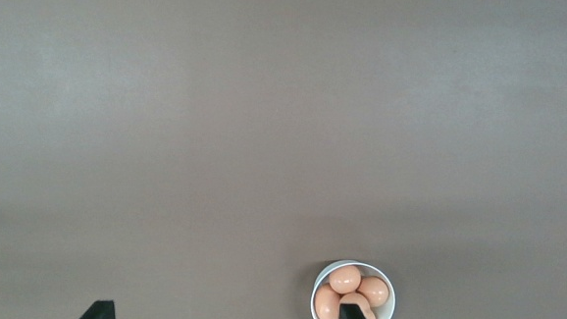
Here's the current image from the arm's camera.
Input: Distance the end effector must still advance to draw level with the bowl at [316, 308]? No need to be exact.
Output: 0.35 m
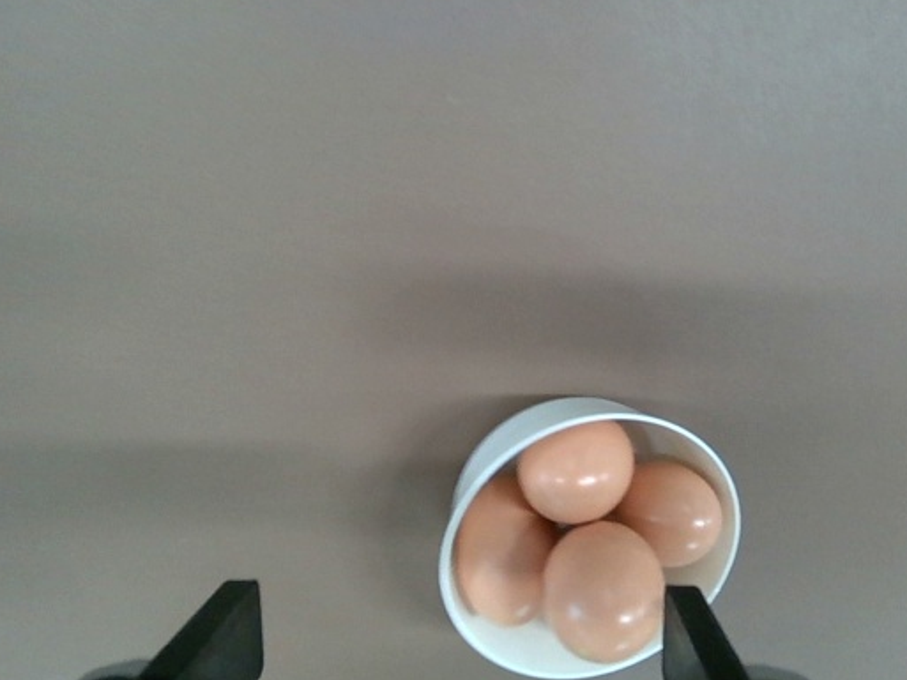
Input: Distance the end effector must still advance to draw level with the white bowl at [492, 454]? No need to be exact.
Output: 0.09 m
